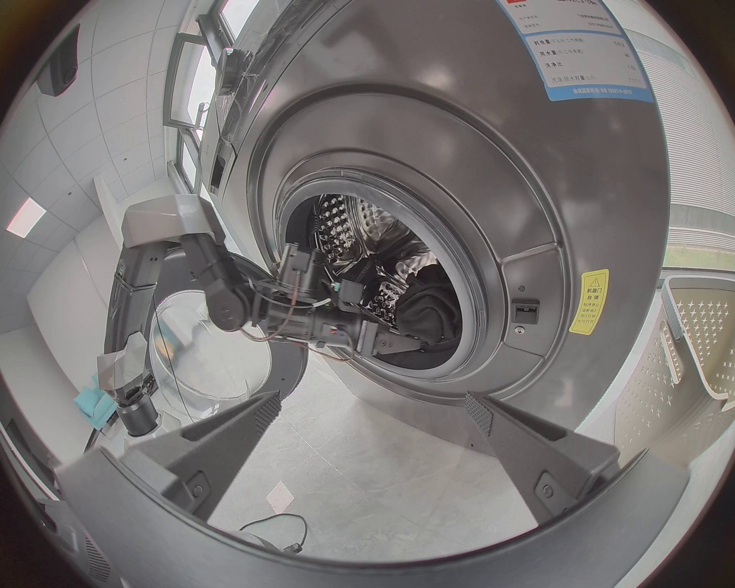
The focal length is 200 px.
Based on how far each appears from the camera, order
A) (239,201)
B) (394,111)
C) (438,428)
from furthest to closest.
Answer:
1. (438,428)
2. (239,201)
3. (394,111)

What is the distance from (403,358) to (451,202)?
28.1cm

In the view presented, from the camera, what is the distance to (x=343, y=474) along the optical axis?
43.9 centimetres

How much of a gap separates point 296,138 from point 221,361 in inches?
18.30

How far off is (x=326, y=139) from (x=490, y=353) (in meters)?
0.25

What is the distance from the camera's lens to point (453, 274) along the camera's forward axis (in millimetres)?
150

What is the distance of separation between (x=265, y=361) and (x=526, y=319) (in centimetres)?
47.0

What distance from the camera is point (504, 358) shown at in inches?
6.66

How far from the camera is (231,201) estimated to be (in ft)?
0.99

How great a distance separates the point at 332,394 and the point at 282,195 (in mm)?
716

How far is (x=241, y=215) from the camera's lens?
0.31 meters

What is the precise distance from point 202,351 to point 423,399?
47.8 cm

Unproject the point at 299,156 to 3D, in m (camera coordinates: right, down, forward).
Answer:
(-0.068, -0.136, 0.167)

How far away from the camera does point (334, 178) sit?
6.25 inches

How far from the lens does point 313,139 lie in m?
0.14

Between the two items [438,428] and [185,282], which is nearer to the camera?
[185,282]

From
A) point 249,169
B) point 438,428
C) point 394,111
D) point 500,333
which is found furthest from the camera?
point 438,428

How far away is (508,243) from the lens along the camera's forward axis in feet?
0.37

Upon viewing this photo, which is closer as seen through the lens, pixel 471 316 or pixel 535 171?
pixel 535 171

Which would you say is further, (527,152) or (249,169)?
(249,169)

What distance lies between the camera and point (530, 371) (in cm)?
15.4

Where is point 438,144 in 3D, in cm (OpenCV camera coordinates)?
(4.2, -9.0, 9.9)

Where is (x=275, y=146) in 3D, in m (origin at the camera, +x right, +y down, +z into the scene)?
(-0.098, -0.156, 0.170)
